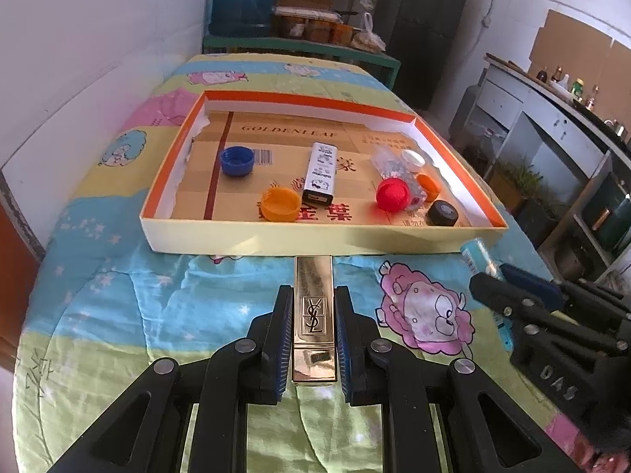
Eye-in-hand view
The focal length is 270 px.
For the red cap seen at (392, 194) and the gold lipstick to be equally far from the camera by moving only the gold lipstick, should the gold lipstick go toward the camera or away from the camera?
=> away from the camera
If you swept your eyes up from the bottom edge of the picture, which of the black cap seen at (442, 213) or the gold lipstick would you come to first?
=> the gold lipstick
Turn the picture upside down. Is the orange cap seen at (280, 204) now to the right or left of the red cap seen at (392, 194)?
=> right
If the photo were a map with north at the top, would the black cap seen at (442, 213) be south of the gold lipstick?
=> no
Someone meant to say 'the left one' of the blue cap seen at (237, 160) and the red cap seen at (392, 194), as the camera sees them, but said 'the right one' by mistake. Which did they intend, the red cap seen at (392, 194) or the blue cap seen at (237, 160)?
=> the blue cap
